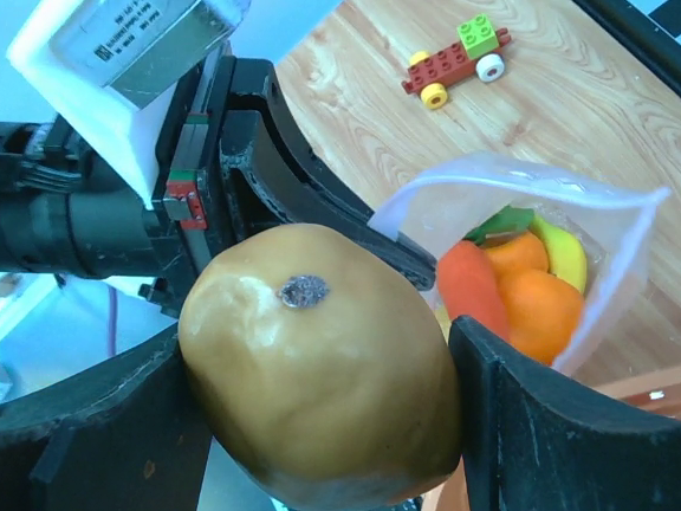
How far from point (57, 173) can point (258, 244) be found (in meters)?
0.099

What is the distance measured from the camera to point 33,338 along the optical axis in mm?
775

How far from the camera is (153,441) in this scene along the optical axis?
97mm

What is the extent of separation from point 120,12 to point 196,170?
4.5 cm

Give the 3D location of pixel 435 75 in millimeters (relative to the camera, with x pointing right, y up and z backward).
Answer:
(101, 191, -534)

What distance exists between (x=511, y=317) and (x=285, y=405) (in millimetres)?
288

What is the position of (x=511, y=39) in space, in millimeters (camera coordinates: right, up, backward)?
(177, 223, -517)

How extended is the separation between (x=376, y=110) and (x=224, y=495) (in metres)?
0.460

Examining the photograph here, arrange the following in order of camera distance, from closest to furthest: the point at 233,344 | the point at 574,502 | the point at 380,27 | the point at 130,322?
1. the point at 574,502
2. the point at 233,344
3. the point at 380,27
4. the point at 130,322

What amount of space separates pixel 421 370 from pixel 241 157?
0.080 m

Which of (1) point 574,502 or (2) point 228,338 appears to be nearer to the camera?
(1) point 574,502

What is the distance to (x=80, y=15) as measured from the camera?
0.349 feet

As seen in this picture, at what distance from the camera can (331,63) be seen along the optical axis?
648 mm

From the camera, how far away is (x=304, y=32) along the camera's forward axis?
705mm

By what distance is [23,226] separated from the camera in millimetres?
173

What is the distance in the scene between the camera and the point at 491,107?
52.6 centimetres

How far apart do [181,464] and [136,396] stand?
2.9cm

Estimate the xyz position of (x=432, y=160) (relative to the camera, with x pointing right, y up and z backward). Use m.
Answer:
(0.099, 0.102, -0.541)

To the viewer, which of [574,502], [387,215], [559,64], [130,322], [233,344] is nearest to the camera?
[574,502]

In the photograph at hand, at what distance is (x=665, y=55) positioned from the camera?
42.4 cm

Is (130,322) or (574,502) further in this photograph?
(130,322)

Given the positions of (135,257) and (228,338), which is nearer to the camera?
(228,338)

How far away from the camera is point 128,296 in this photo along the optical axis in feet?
2.315
